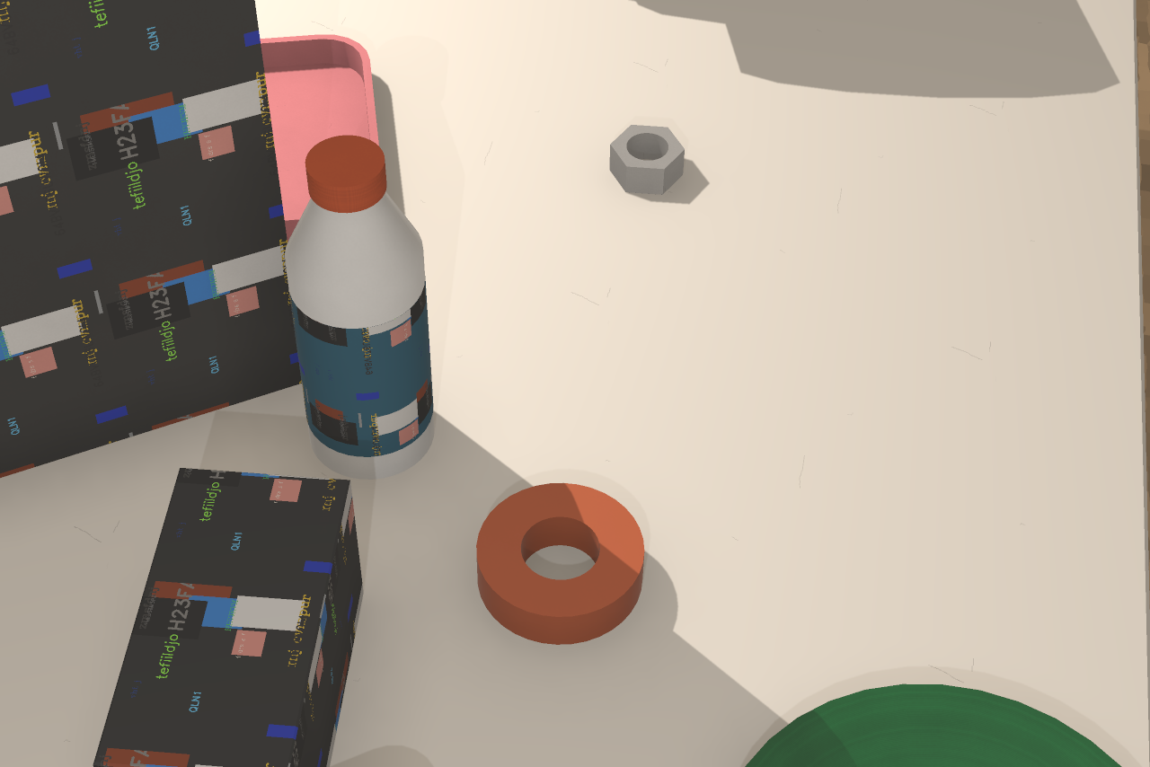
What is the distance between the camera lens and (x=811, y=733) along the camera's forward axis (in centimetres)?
70.4

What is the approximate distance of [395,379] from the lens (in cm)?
76.7

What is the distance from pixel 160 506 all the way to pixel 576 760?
214mm

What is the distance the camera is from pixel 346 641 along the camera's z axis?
28.75 inches

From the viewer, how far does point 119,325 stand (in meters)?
0.773

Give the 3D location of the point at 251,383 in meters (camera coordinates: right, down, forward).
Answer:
(-0.143, 0.000, 0.829)

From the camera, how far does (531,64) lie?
1.002 m

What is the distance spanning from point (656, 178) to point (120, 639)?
0.348 metres

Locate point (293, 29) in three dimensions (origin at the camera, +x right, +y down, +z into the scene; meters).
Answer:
(-0.153, -0.192, 1.020)

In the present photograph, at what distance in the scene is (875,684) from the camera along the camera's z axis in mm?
740

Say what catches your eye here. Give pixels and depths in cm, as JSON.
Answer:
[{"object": "nut", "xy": [652, 149], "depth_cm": 94.6}]

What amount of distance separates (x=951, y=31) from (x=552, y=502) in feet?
1.342

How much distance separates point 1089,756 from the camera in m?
0.698

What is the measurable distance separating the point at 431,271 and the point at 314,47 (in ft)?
0.554

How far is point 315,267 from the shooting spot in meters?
0.726

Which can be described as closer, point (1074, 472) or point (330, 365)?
point (330, 365)

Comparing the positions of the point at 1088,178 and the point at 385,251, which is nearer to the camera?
the point at 385,251
